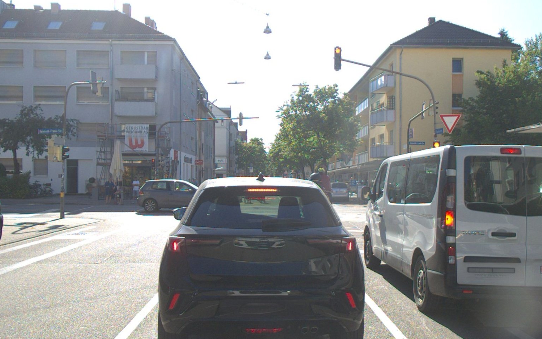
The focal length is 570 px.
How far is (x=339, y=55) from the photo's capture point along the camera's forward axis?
22.2m

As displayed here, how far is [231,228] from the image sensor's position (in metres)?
4.54

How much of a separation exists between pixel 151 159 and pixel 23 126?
10.4 metres

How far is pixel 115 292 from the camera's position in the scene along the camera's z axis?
7.88 meters

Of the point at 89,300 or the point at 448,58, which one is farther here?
the point at 448,58

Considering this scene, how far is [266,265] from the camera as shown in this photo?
180 inches

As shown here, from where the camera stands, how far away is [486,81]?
4039 cm

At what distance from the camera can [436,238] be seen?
6.54m

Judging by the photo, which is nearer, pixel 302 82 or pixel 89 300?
pixel 89 300

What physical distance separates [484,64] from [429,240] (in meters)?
44.3

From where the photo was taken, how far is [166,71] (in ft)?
154

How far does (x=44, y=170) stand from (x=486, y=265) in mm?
45816

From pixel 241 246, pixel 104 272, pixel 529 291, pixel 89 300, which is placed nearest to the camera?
pixel 241 246

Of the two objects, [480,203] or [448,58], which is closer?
[480,203]

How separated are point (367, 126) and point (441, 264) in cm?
5486

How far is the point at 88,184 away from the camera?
4621cm

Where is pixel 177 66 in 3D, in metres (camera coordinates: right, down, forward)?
(-8.12, -8.53, 49.93)

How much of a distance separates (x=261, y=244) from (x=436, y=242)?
2.87m

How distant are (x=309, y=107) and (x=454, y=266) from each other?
49.7 meters

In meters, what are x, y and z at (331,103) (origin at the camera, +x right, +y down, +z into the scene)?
(5.70, -5.86, 53.61)

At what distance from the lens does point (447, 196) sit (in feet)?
20.8

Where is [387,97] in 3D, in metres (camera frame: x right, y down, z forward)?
(10.29, -6.07, 50.60)

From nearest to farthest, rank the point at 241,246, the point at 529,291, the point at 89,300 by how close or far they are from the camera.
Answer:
1. the point at 241,246
2. the point at 529,291
3. the point at 89,300
